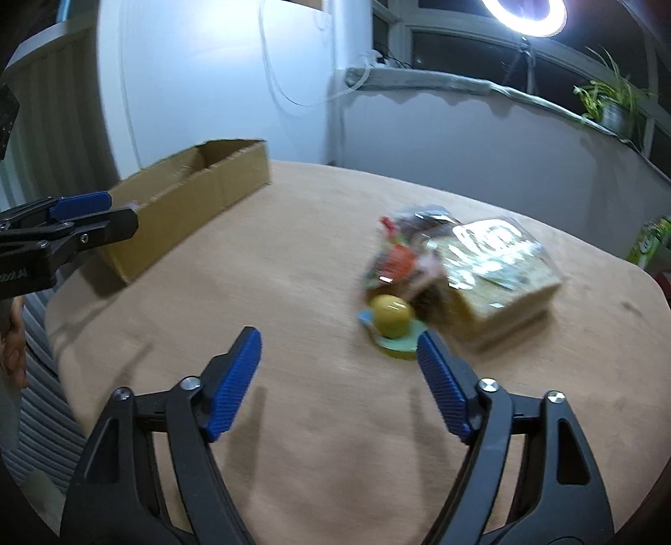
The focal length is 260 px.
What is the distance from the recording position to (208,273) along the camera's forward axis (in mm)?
207

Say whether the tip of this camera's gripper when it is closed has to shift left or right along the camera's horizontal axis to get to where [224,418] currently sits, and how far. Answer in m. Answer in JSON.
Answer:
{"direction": "left", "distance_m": 0.037}

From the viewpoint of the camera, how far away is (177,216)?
228 millimetres

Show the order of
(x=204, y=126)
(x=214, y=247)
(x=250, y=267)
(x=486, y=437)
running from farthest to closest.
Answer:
(x=204, y=126) → (x=214, y=247) → (x=250, y=267) → (x=486, y=437)

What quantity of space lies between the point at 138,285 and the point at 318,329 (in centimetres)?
18.2

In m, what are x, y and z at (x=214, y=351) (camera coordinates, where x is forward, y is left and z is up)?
(0.148, 0.080, -0.056)

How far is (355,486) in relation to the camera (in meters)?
0.09

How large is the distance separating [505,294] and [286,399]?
0.15 metres

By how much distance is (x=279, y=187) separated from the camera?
1.117 feet

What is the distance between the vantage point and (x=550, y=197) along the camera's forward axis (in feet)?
1.74

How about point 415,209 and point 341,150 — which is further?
point 341,150

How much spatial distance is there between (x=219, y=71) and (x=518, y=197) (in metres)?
0.80

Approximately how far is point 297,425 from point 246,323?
80mm

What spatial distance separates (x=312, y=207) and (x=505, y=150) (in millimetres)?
596

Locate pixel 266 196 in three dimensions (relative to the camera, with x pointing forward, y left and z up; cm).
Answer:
(31.9, 9.1, 8.9)

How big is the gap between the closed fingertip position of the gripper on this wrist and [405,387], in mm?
50

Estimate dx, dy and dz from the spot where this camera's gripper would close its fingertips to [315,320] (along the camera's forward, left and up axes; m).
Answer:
(0.041, 0.015, 0.000)

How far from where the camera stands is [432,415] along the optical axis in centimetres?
11.5

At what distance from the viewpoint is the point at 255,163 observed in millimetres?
311

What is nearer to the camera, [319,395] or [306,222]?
[319,395]

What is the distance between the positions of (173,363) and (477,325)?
0.20 metres

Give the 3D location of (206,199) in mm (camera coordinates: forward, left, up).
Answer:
(259, 146, 74)

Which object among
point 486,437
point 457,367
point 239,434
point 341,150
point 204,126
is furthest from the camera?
point 341,150

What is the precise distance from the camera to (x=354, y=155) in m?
0.79

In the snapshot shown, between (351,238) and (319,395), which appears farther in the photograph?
(351,238)

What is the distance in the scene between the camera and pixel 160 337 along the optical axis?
15.3cm

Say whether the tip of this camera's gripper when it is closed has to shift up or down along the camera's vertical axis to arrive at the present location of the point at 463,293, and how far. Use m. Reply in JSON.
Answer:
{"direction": "up", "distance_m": 0.019}
